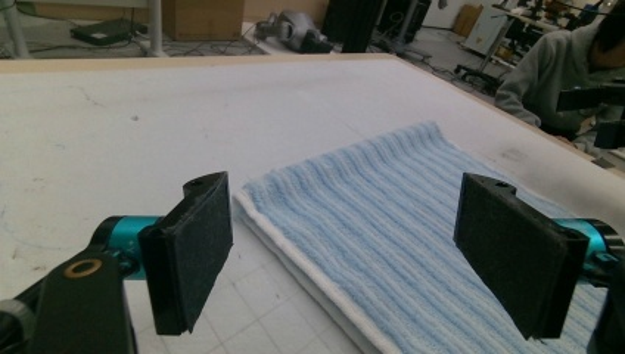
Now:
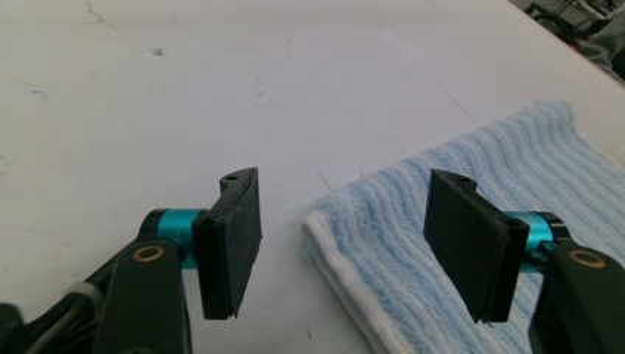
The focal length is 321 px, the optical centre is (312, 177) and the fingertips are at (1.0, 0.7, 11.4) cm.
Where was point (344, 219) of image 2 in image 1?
[259, 192]
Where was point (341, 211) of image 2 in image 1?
[256, 187]
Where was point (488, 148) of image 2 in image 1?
[366, 150]
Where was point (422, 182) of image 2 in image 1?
[314, 170]
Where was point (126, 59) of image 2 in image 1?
[113, 124]
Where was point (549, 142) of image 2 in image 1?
[420, 146]
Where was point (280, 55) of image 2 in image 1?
[221, 113]
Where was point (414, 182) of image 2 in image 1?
[308, 170]
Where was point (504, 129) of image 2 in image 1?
[380, 139]
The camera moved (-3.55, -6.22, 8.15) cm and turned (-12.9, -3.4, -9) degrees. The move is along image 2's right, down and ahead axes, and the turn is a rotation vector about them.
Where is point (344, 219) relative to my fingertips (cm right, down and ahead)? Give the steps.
Match in image 1: (259, 192)
Lens distortion: small
With the camera's turn undone = (259, 192) rotated by (12.9, 3.4, 9) degrees = (282, 112)
Parallax in y = 112 − 219 = -107 px
Pixels from centre = 112 − 177 = -65 px
Depth = (focal length × move down − pixels from centre × move ahead) ÷ parallax = (321 × (-6.22) − (-65) × 8.15) ÷ (-107) = (-1996.62 − (-529.75)) ÷ (-107) = -1466.87 ÷ (-107) = 13.7 cm
Right of the camera = (x − centre x) × depth ÷ focal length = (344 − 312) × 13.7 ÷ 321 = 1.4 cm
Down from the camera = (y − centre y) × depth ÷ focal length = (219 − 177) × 13.7 ÷ 321 = 1.8 cm
Offset = (right, down, depth) − fingertips = (1.4, 1.8, 13.7) − (1.0, 0.7, 11.4) = (0.4, 1.1, 2.3) cm
Between the fingers? no
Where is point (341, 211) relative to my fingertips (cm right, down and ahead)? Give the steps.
Match in image 1: (256, 187)
Lens distortion: small
With the camera's turn undone = (256, 187) rotated by (12.9, 3.4, 9) degrees = (279, 107)
Parallax in y = 107 − 211 = -104 px
Pixels from centre = 107 − 177 = -70 px
Depth = (focal length × move down − pixels from centre × move ahead) ÷ parallax = (321 × (-6.22) − (-70) × 8.15) ÷ (-104) = (-1996.62 − (-570.5)) ÷ (-104) = -1426.12 ÷ (-104) = 13.7 cm
Right of the camera = (x − centre x) × depth ÷ focal length = (341 − 312) × 13.7 ÷ 321 = 1.2 cm
Down from the camera = (y − centre y) × depth ÷ focal length = (211 − 177) × 13.7 ÷ 321 = 1.5 cm
Offset = (right, down, depth) − fingertips = (1.2, 1.5, 13.7) − (1.0, 0.7, 11.4) = (0.2, 0.8, 2.3) cm
Between the fingers? no
